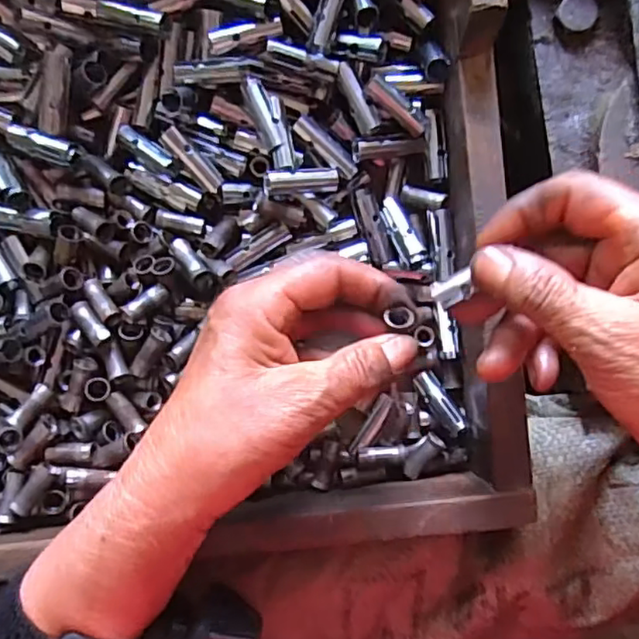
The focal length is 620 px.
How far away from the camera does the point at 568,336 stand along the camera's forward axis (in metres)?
0.220

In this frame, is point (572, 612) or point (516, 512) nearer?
point (516, 512)

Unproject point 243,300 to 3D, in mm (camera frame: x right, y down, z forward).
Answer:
(-30, -8, 242)

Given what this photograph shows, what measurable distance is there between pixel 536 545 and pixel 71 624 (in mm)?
216

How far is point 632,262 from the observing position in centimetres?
22.0

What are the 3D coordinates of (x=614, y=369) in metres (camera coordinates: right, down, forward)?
(0.101, 0.017, 0.211)

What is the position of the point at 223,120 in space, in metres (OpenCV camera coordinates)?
(-0.049, -0.103, 0.320)

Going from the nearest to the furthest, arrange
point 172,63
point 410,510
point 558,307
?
1. point 558,307
2. point 410,510
3. point 172,63

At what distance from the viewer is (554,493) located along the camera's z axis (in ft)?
1.029

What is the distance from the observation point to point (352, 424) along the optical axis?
337 mm

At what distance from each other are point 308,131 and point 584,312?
16.9 centimetres

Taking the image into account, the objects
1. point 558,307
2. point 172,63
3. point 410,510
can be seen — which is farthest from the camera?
point 172,63

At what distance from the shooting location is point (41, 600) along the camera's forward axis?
0.747ft

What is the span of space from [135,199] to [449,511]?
0.222 m

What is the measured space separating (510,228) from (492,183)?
5.2 cm

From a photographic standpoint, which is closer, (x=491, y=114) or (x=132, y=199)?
(x=491, y=114)

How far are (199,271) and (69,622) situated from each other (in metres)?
0.163

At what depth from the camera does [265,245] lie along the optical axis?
12.83 inches

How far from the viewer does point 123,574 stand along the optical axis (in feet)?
0.739

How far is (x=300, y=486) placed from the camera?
1.073 ft

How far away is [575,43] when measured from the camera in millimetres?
309

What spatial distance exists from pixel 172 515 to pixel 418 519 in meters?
0.118

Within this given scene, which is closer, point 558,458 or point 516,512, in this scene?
point 516,512
